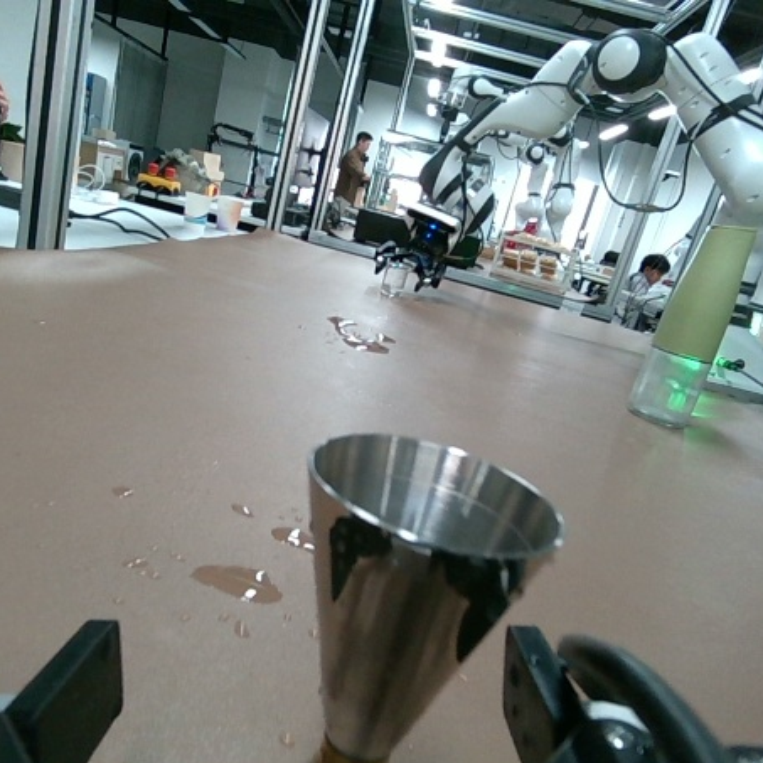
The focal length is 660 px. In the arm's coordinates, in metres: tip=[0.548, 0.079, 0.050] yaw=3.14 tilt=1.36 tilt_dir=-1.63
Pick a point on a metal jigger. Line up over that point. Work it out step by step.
Metal jigger: pixel (425, 543)
Spot straight below the gripper: below the picture
Gap right in the picture: about 0.007 m
Gap up in the picture: about -0.051 m (as if seen from straight overhead; perspective puts the point's pixel above the landing spot)
Picture right, in the arm's axes = (cos(yaw), sin(yaw)) = (cos(3.14), sin(3.14)) = (-1.000, 0.002)
Picture up, in the arm's axes = (-sin(yaw), cos(yaw)) = (-0.002, -1.000)
Move = gap right * picture right + gap up * picture up = 0.007 * (-1.000, 0.002) + (-0.051) * (-0.002, -1.000) = (-0.007, 0.051) m
Target = tip + move = (0.548, 0.079) + (-0.007, 0.051) = (0.541, 0.130) m
Length of the move = sqrt((-0.007)^2 + 0.051^2) = 0.051 m
Lined up before moving (within 0.02 m)? 0.051 >= 0.02, so no
